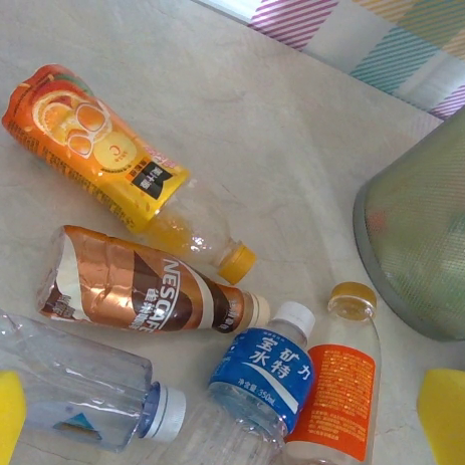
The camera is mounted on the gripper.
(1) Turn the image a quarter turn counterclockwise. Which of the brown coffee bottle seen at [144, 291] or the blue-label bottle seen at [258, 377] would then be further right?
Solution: The blue-label bottle
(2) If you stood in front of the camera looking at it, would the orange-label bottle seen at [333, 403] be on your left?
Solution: Yes
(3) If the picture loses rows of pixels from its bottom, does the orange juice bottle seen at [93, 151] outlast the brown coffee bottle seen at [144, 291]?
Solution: Yes
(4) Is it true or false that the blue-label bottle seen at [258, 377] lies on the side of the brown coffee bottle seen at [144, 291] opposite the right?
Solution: False
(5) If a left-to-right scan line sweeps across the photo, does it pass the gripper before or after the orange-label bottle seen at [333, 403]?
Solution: Before
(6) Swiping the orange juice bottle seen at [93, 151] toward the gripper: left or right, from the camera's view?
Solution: Right
